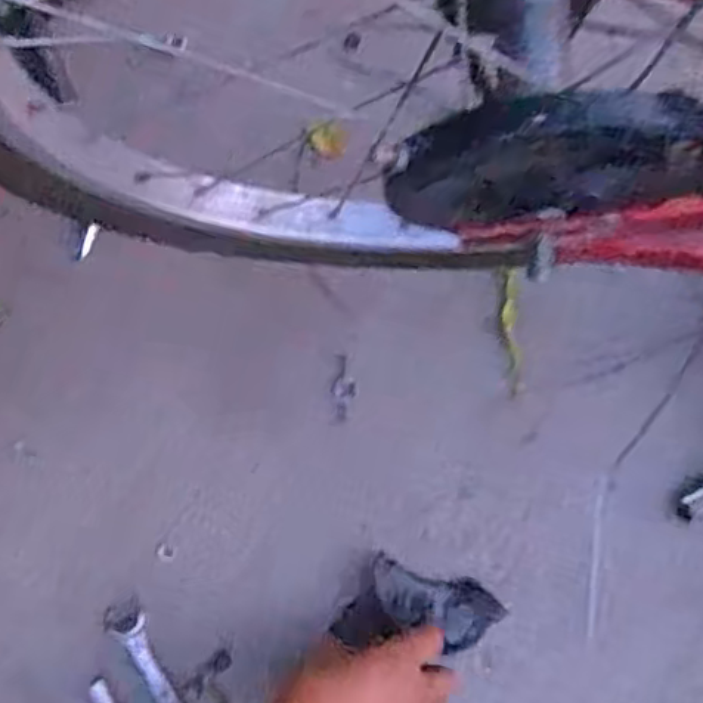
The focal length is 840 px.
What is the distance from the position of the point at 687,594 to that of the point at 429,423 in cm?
20.7

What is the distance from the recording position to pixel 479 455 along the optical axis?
62.7 centimetres

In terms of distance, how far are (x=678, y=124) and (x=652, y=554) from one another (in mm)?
430

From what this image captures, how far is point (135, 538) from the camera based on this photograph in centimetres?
56.8

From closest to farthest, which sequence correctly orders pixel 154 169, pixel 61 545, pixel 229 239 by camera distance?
pixel 154 169 < pixel 229 239 < pixel 61 545

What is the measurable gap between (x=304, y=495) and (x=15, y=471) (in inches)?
8.08

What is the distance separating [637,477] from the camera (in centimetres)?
64.0

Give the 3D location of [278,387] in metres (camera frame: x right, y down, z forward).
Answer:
(-0.057, 0.026, 0.612)

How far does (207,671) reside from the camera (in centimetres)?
55.1

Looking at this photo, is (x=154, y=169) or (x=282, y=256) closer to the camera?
(x=154, y=169)

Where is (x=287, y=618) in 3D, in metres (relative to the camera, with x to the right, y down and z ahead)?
(-0.047, 0.181, 0.568)

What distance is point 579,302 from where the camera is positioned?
25.12 inches

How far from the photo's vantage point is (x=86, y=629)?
0.548 meters

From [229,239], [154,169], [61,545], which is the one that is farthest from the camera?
[61,545]

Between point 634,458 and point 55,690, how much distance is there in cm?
43.6

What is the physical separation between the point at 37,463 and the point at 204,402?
0.415 feet

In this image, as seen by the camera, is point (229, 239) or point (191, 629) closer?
point (229, 239)

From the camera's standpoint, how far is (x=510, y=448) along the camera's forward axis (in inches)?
24.89

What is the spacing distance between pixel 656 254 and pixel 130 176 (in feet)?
0.759

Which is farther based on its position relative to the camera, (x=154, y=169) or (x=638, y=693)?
(x=638, y=693)

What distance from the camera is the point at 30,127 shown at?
1.077ft

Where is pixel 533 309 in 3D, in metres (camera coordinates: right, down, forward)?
(0.125, -0.030, 0.638)

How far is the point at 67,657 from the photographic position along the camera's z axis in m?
0.543
